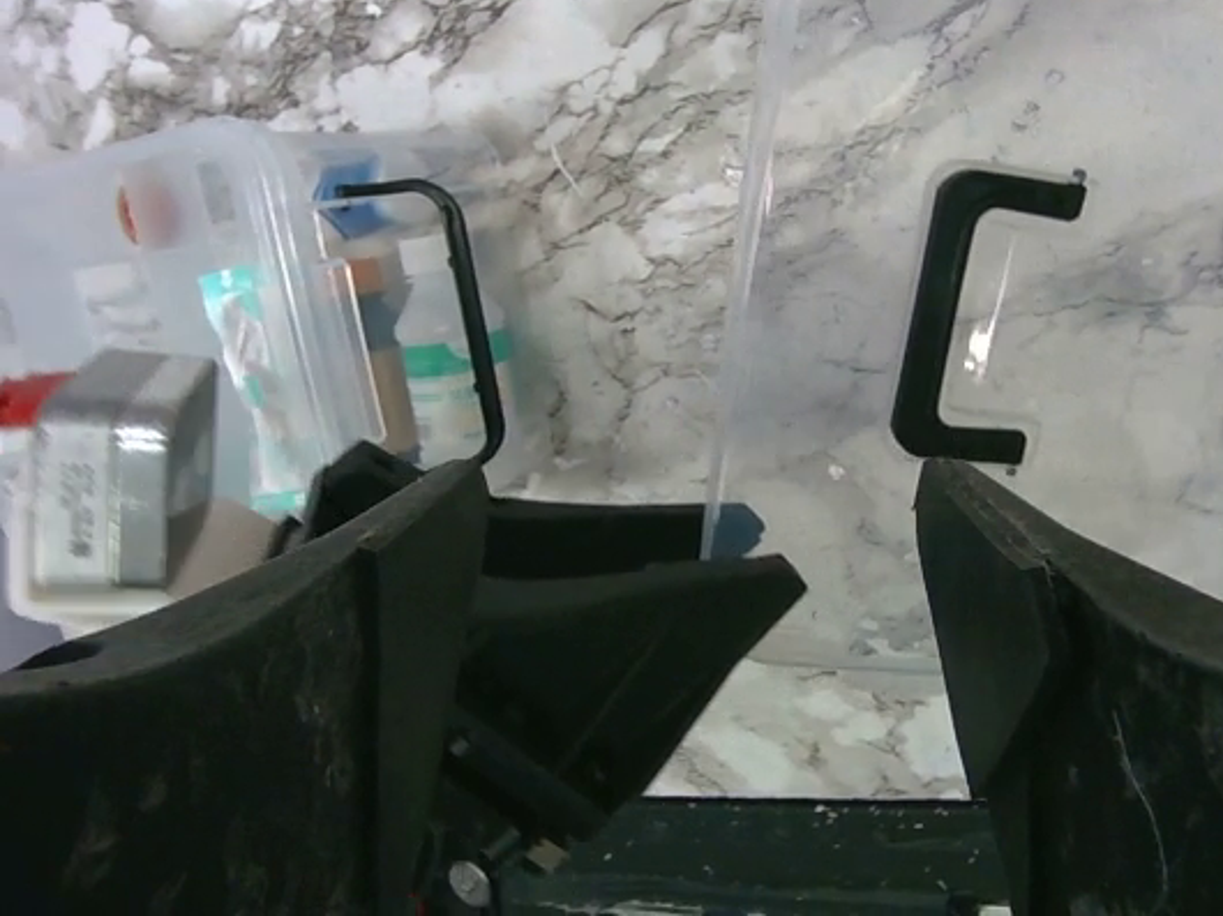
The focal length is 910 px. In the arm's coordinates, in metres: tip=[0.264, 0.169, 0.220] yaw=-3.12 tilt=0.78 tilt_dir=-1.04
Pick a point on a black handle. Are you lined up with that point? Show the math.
Black handle: at (926, 344)
Going straight down, the gripper lands at: (962, 305)
Offset right in the picture ≈ 0.009 m (as if seen from straight overhead; perspective puts the point's pixel left of the landing spot)
Offset up in the picture ≈ 0.003 m
Picture right, in the arm's axes = (cos(yaw), sin(yaw)) = (cos(-3.12), sin(-3.12)) = (-1.000, -0.022)
Picture up, in the arm's axes = (-sin(yaw), cos(yaw)) = (0.022, -1.000)
Move = offset right * picture right + offset up * picture up = 0.009 * (-1.000, -0.022) + 0.003 * (0.022, -1.000) = (-0.009, -0.003) m
Goal = tip + move = (0.264, 0.169) + (-0.009, -0.003) = (0.255, 0.166) m
Distance to move = sqrt((-0.009)^2 + (-0.003)^2) = 0.009 m
Lined up (within 0.02 m)? 0.009 < 0.02, so yes
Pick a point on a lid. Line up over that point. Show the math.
Lid: at (1064, 107)
Going straight down, the gripper lands at: (962, 305)
Offset right in the picture ≈ 0.031 m
Offset up in the picture ≈ 0.068 m
Picture right, in the arm's axes = (cos(yaw), sin(yaw)) = (cos(-3.12), sin(-3.12)) = (-1.000, -0.022)
Picture up, in the arm's axes = (-sin(yaw), cos(yaw)) = (0.022, -1.000)
Move = offset right * picture right + offset up * picture up = 0.031 * (-1.000, -0.022) + 0.068 * (0.022, -1.000) = (-0.030, -0.069) m
Goal = tip + move = (0.264, 0.169) + (-0.030, -0.069) = (0.234, 0.100) m
Distance to move = sqrt((-0.030)^2 + (-0.069)^2) = 0.075 m
Lined up before the move (within 0.02 m)? 0.075 >= 0.02, so no
